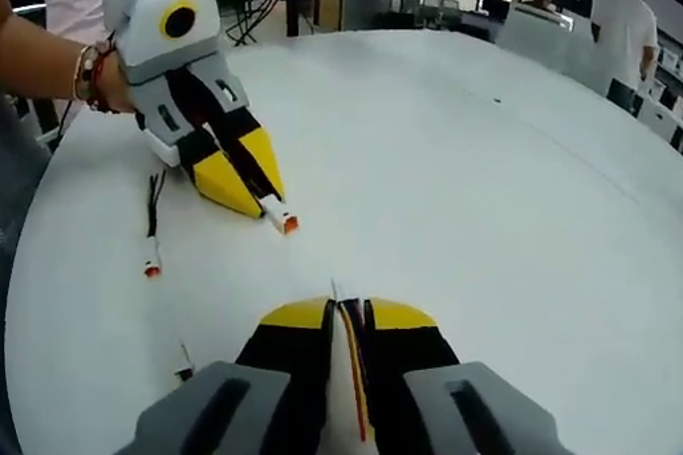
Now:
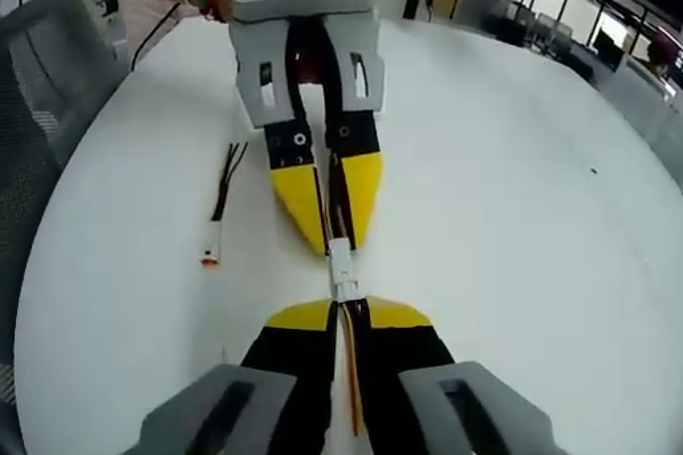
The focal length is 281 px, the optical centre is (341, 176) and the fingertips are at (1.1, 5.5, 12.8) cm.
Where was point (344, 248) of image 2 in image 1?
[274, 201]
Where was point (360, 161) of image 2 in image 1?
[252, 136]
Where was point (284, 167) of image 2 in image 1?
[200, 161]
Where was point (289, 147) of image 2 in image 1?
[199, 147]
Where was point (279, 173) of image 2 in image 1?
[198, 165]
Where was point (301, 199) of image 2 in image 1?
[223, 175]
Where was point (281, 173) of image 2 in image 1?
[200, 164]
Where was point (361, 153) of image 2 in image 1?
[250, 131]
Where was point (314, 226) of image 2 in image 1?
[242, 191]
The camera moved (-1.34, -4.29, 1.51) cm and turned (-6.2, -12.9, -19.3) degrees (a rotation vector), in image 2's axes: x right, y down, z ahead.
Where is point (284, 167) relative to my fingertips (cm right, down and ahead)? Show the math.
Match in image 1: (200, 161)
Lens distortion: too large to triangulate
Depth ≈ 13.4 cm
Right of the camera = (x - centre x) * depth / focal length = (284 - 341) * 13.4 / 281 = -2.7 cm
Down from the camera = (y - centre y) * depth / focal length = (167 - 176) * 13.4 / 281 = -0.4 cm
From the fingertips = (right, down, depth) - fingertips = (-2.7, -0.4, 13.4) - (1.1, 5.5, 12.8) = (-3.8, -5.9, 0.6) cm
Between the fingers? no
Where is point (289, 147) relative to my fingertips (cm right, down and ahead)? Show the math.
Match in image 1: (199, 147)
Lens distortion: too large to triangulate
Depth ≈ 13.4 cm
Right of the camera = (x - centre x) * depth / focal length = (289 - 341) * 13.4 / 281 = -2.5 cm
Down from the camera = (y - centre y) * depth / focal length = (147 - 176) * 13.4 / 281 = -1.4 cm
From the fingertips = (right, down, depth) - fingertips = (-2.5, -1.4, 13.4) - (1.1, 5.5, 12.8) = (-3.6, -6.9, 0.6) cm
Between the fingers? no
